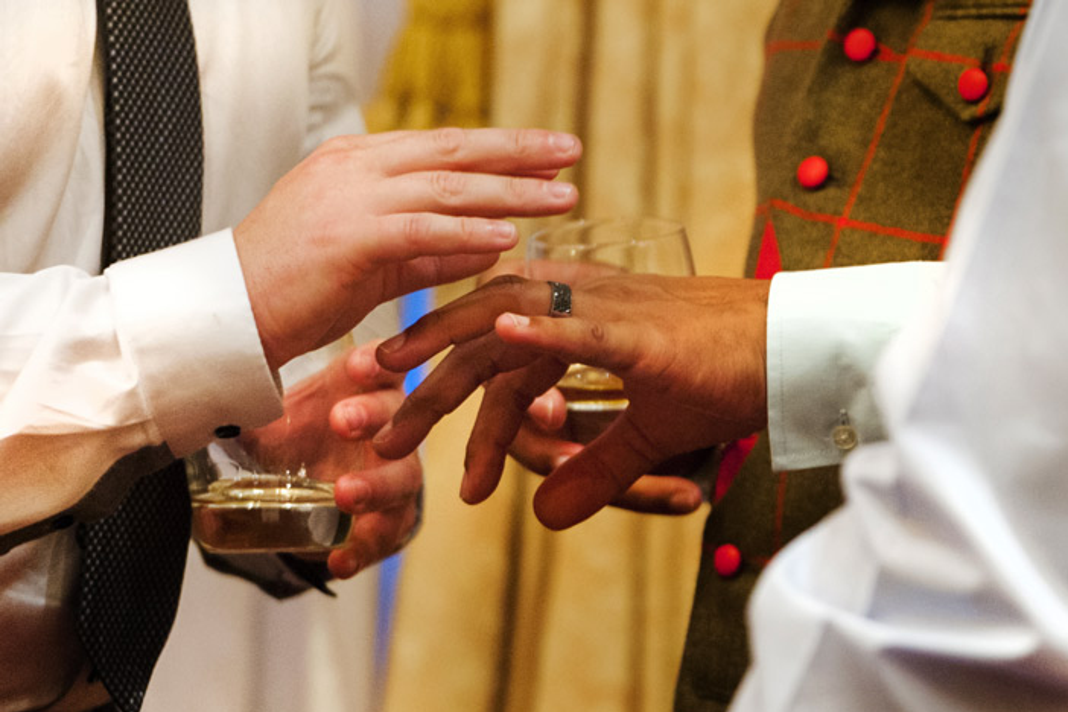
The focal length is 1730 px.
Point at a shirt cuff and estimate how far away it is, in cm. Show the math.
Location: (193, 341)
Edges: (165, 250), (219, 426)
Apparent size = √((219 − 165)² + (426 − 250)²) = 184 px
True size ≈ 7.9 cm
Distance from the camera = focal length × true size / apparent size = 1730 × 7.9 / 184 = 74.3 cm
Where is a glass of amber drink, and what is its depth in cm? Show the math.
Location: (604, 259)
Edges: (577, 441), (619, 219)
Apparent size = √((619 − 577)² + (441 − 219)²) = 226 px
True size ≈ 11.3 cm
Distance from the camera = focal length × true size / apparent size = 1730 × 11.3 / 226 = 86.5 cm
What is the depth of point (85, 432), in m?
0.729
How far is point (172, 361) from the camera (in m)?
0.731
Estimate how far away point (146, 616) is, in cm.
86.0
